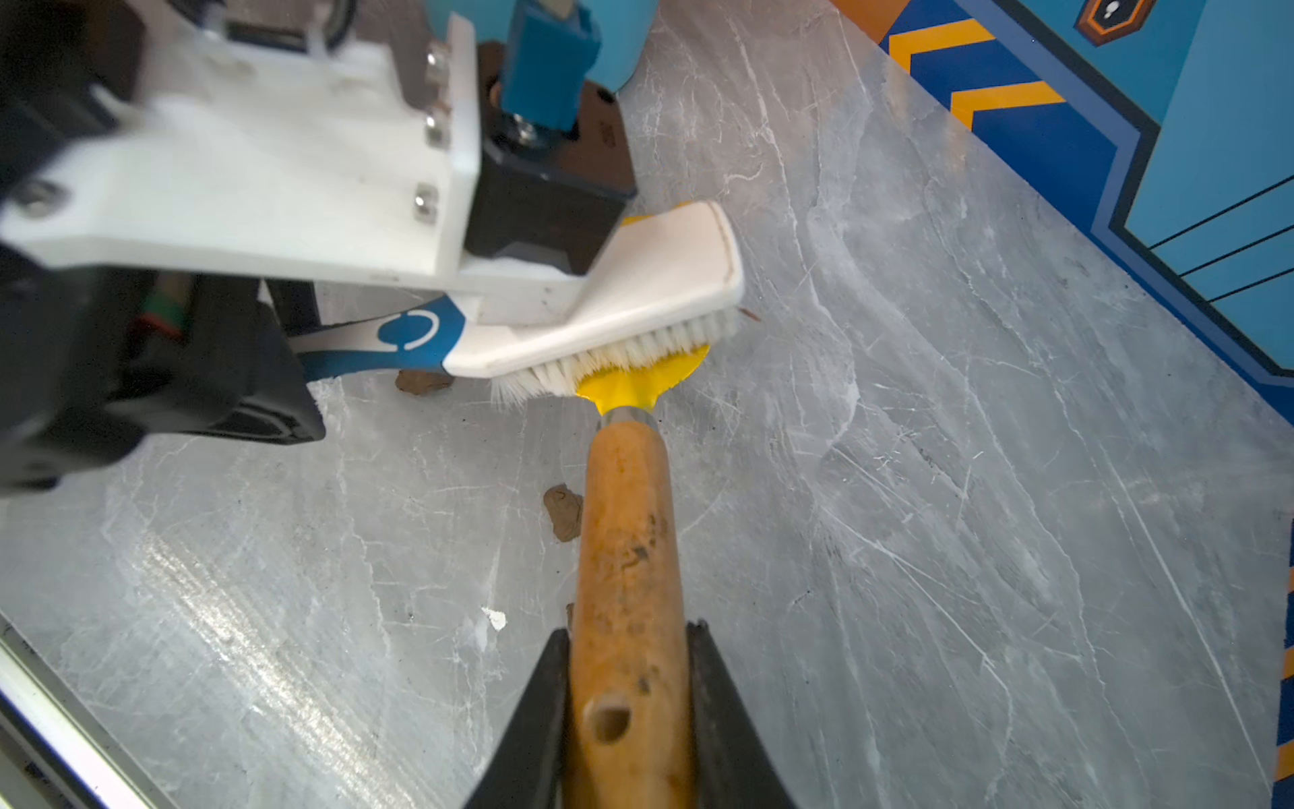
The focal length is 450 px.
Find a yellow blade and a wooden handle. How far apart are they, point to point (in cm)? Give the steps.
Yellow blade: pixel (613, 389), depth ~ 13.8 cm
Wooden handle: pixel (631, 765), depth ~ 6.1 cm
Difference in the image plane ~ 4.9 cm
Depth difference = 13.8 - 6.1 = 7.7 cm
Distance = sqrt(difference in the image plane**2 + depth difference**2) = sqrt(4.9**2 + 7.7**2) = 9.1 cm
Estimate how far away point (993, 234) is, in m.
0.410
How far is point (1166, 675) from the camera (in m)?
0.312
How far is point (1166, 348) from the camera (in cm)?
42.2
